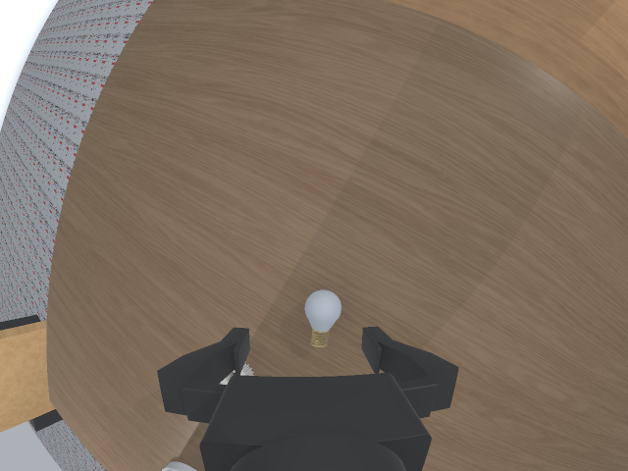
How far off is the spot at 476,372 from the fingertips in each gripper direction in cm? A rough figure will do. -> 15 cm right, 6 cm down, 4 cm forward
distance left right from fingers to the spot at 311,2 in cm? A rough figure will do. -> 1 cm right
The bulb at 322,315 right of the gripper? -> yes
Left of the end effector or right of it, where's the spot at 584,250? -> right
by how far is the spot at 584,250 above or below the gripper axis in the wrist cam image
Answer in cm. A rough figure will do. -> 4 cm up
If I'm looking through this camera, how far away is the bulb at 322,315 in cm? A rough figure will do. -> 20 cm
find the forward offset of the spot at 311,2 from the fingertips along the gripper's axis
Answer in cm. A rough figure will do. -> 9 cm
